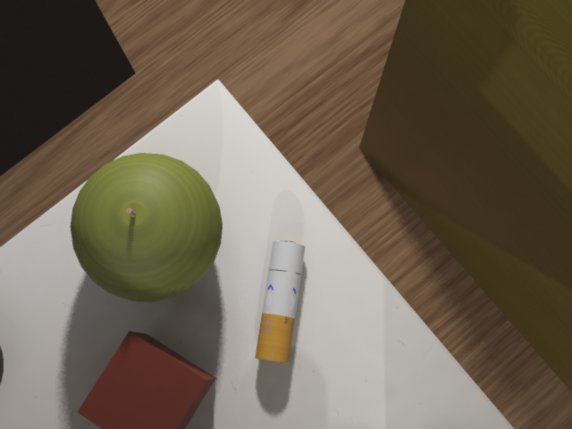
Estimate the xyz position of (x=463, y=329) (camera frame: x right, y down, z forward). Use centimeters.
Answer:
(23.8, 15.4, 102.0)

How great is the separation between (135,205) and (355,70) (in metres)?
0.771

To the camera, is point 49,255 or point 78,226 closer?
point 78,226

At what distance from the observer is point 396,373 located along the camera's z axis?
420 millimetres

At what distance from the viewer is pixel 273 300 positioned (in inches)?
16.15

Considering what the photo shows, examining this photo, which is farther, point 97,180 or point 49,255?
point 49,255

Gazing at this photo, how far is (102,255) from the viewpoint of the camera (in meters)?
0.367

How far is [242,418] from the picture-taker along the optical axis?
41.6cm

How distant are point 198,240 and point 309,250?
81 millimetres

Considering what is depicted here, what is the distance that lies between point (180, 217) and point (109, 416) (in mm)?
104

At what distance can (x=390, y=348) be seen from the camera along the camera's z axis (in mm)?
423

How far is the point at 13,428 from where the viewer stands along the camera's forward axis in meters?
0.417

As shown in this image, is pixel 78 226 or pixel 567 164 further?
pixel 567 164

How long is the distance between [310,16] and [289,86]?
111 mm

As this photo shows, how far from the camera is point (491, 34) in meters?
0.546

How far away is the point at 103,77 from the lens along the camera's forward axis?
40.68 inches

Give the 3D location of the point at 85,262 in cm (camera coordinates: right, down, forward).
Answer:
(-10.0, 2.4, 37.8)

